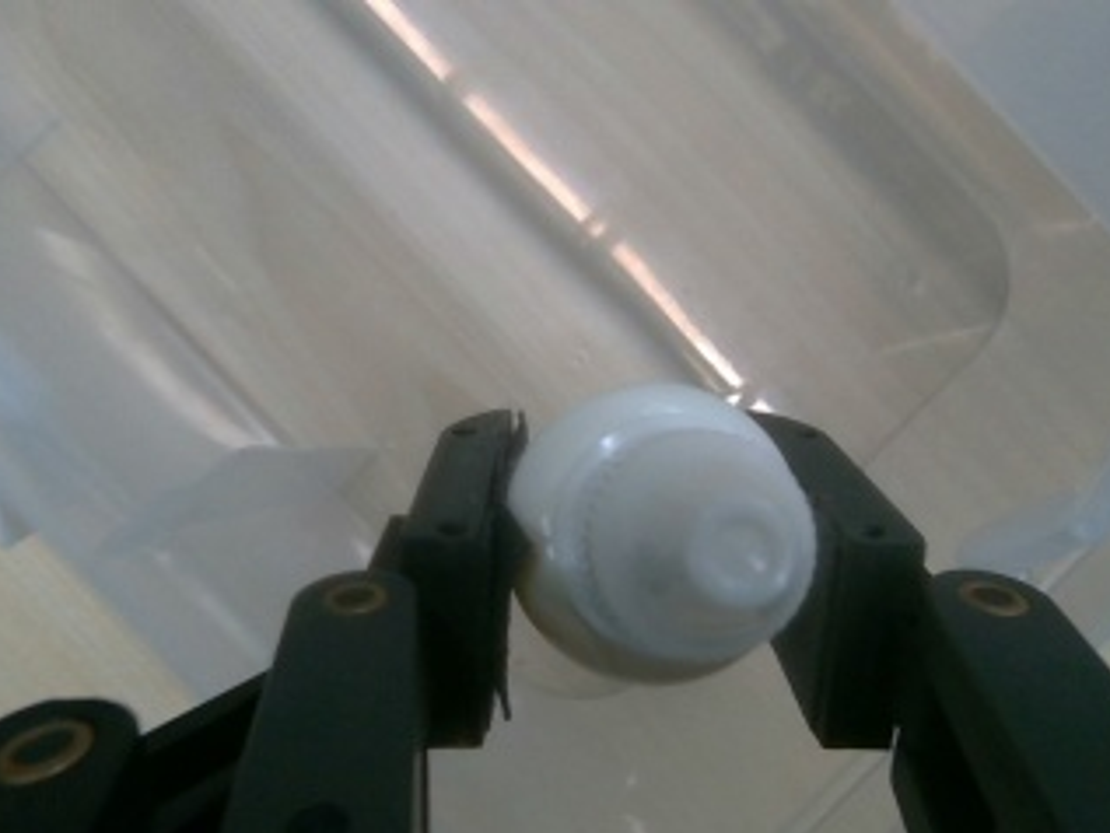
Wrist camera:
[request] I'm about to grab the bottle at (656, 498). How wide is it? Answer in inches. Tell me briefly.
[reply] The bottle at (656, 498) is roughly 1.2 in across.
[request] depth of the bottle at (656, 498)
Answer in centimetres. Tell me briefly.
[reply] The camera sees the bottle at (656, 498) at a depth of 7.3 cm.
